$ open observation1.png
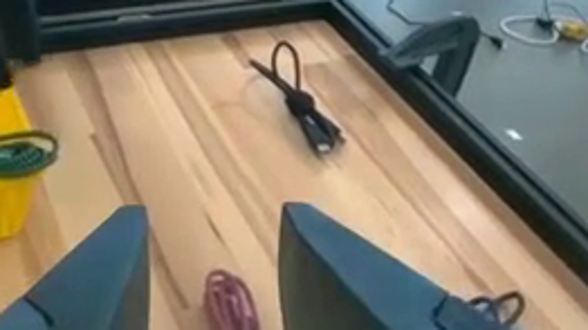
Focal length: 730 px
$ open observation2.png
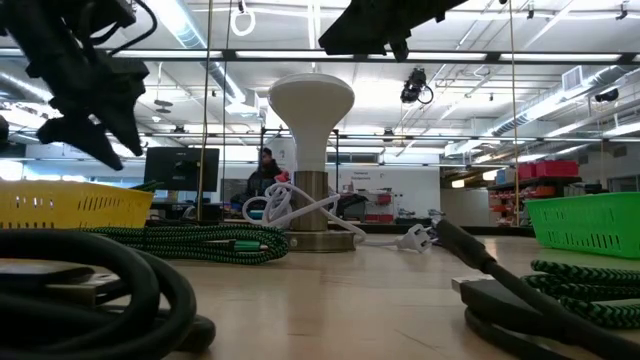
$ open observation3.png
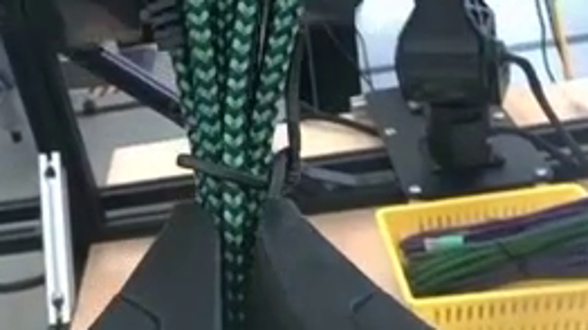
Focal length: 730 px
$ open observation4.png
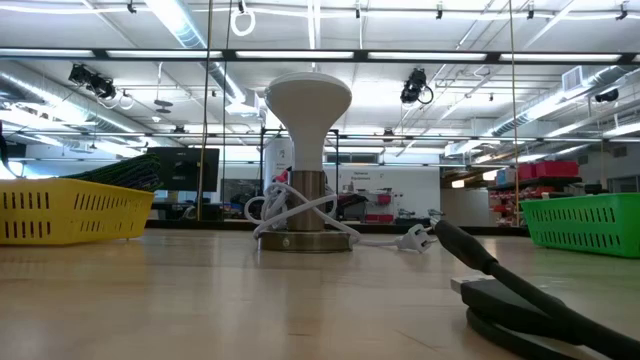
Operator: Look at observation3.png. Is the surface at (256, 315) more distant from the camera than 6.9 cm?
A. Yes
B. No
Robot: A. Yes
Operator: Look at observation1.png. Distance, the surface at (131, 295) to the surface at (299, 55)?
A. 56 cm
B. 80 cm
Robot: A. 56 cm
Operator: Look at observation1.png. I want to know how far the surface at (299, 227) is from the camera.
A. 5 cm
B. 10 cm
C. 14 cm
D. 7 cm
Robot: B. 10 cm
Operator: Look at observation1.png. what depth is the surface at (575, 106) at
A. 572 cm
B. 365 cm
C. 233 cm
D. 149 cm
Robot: C. 233 cm
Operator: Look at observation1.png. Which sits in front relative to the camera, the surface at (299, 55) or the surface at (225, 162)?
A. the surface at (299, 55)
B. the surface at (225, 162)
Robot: B. the surface at (225, 162)
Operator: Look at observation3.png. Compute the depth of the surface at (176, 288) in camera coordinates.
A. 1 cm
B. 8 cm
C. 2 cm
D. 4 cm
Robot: B. 8 cm
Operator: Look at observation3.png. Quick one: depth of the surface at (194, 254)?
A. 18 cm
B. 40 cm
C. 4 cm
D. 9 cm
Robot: D. 9 cm
